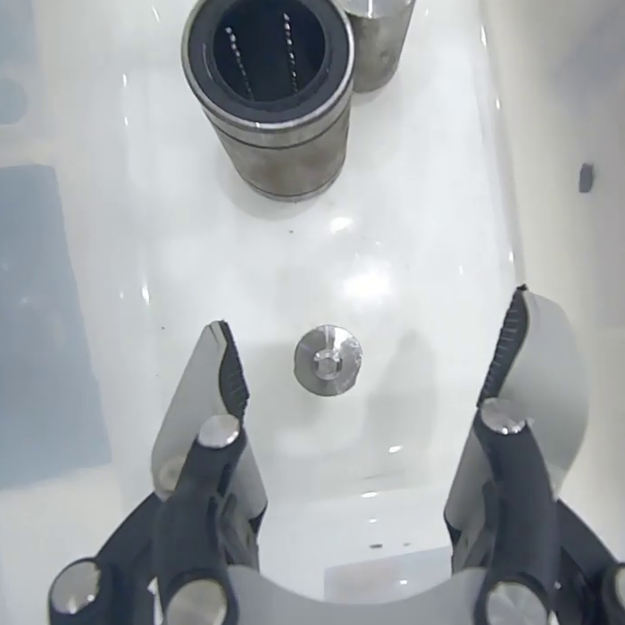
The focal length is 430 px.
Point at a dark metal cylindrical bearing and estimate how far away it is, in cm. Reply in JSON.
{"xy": [269, 51], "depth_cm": 14.4}
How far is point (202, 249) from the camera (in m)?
0.189
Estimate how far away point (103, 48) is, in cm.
18.6
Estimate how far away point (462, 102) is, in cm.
20.1
